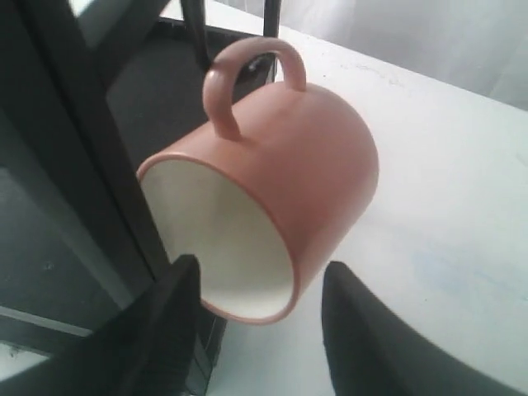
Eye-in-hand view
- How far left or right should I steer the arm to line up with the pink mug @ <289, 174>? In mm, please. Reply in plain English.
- To be in line with the pink mug @ <289, 174>, the fingertips should slide 11mm to the right.
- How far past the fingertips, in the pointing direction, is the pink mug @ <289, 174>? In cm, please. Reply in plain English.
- Depth-wise, along the approach, the pink mug @ <289, 174> lies in front of the fingers by 4.6cm.
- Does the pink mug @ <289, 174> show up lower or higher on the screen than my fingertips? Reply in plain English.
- In the shot, the pink mug @ <289, 174> appears higher than the fingertips.
